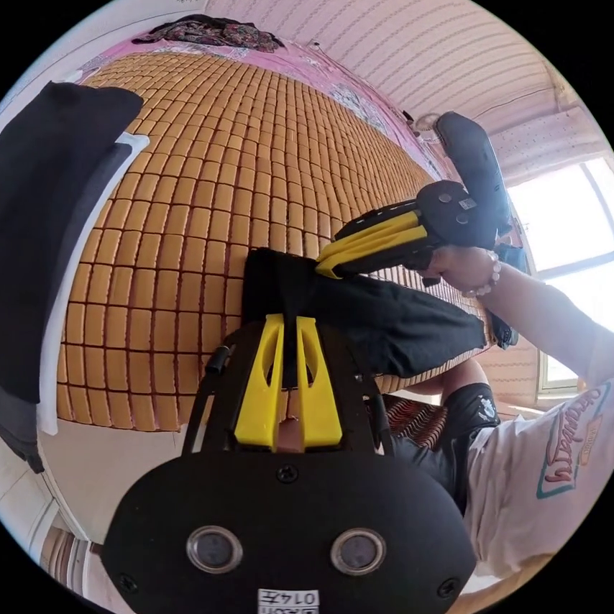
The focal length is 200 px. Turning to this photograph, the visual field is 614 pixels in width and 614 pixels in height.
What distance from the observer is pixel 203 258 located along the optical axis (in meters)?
0.170

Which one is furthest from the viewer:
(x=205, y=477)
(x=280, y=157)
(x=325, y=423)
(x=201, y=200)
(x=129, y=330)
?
(x=280, y=157)

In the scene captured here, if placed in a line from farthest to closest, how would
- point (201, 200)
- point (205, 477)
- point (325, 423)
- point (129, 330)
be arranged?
point (201, 200) > point (129, 330) > point (325, 423) > point (205, 477)

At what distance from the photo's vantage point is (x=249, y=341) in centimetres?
9.7

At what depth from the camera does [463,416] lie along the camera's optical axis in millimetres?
411

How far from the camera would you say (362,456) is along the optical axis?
1.87 inches

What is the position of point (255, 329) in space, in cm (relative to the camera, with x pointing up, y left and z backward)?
(-1.2, 2.8, -10.6)

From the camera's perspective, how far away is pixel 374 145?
17.76 inches

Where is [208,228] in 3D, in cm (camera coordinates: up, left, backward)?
(7.9, 9.6, -17.7)

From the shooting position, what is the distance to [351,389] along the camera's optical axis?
7.6cm

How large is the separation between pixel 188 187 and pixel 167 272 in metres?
0.102

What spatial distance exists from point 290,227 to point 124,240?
17.9cm

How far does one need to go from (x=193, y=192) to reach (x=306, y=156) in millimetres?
202

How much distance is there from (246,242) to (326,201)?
0.483ft

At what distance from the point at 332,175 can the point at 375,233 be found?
0.221 m

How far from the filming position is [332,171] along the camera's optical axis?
0.306m

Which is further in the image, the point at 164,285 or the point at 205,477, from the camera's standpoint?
the point at 164,285

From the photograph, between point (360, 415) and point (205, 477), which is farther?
point (360, 415)

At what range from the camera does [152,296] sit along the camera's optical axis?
14.0 cm

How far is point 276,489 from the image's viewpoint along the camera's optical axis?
0.039 meters

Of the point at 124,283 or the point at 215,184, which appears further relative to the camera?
the point at 215,184

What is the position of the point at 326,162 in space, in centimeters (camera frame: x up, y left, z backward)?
(25.3, -3.7, -30.4)

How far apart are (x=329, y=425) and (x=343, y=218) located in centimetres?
28.5
